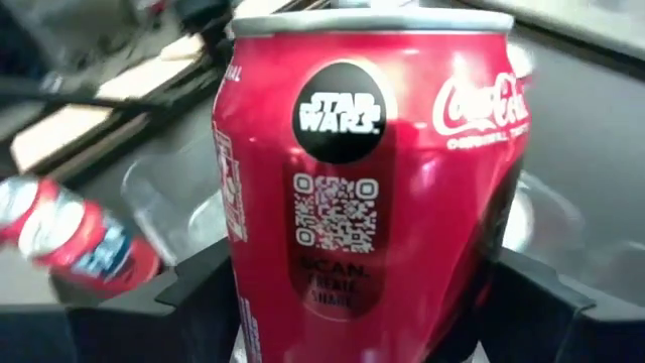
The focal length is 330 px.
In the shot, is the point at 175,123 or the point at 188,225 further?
the point at 175,123

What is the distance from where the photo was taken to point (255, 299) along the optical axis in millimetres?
72

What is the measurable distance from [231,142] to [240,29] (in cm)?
2.1

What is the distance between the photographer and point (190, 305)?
0.206 ft

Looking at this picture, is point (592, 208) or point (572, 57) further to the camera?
point (572, 57)

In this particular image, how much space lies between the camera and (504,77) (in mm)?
60

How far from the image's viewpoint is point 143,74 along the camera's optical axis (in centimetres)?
61.5

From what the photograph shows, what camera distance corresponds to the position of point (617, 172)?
372 mm

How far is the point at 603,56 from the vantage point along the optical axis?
1.515 feet

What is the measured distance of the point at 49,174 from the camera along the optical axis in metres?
0.489

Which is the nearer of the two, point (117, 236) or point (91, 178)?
point (117, 236)

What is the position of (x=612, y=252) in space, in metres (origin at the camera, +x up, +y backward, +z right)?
(-0.070, -0.330, 0.292)

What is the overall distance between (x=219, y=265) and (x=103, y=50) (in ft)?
9.787

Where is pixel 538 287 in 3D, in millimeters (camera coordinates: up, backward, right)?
(-22, -68, 45)

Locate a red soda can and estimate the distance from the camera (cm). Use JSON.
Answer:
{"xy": [364, 202], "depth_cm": 5.7}

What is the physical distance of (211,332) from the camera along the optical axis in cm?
7.2

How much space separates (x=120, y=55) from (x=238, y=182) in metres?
2.826

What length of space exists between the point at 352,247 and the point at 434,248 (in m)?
0.016
